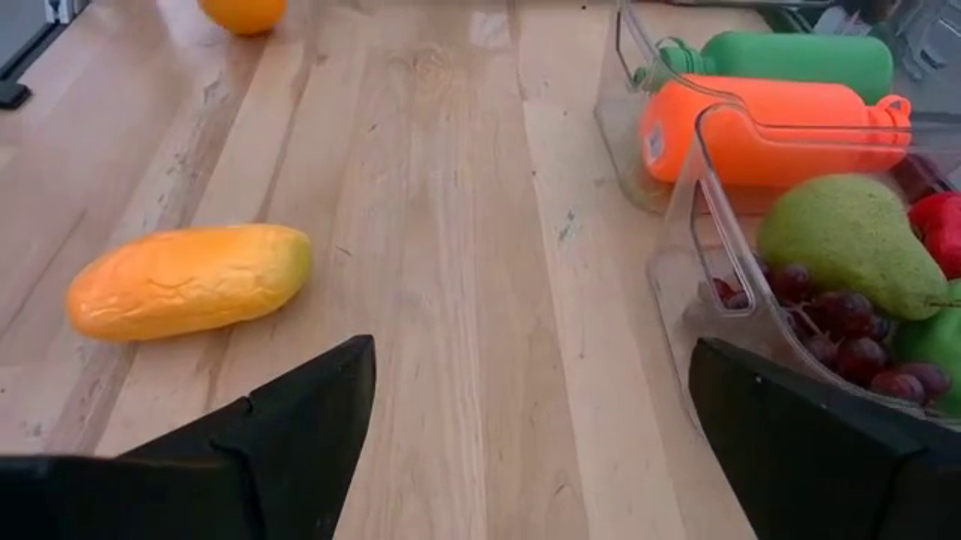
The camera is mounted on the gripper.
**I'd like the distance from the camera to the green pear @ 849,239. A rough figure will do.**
26 cm

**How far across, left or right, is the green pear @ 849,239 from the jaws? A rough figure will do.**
Right by 18 cm

